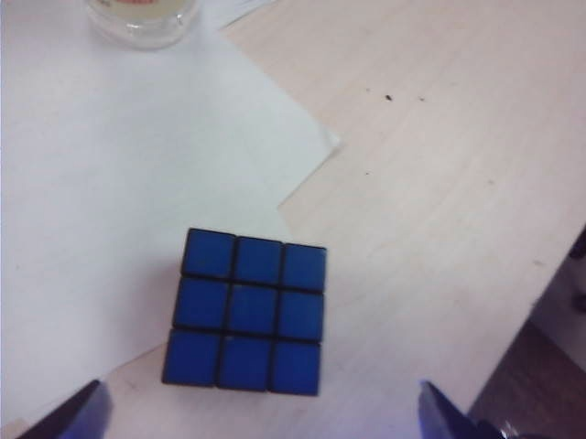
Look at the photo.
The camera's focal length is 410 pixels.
Would you say point 334,24 is behind point 387,389, depth-wise, from the camera's view? Yes or no?
Yes.

Report the point-to-point distance between point 334,24 and point 242,189.
13.3 cm.

Which sits further from the lens, point 111,362 or point 456,240?
Point 456,240.

Tell me how far into the scene point 259,26 sits, measured from the camera.
26.2 cm.

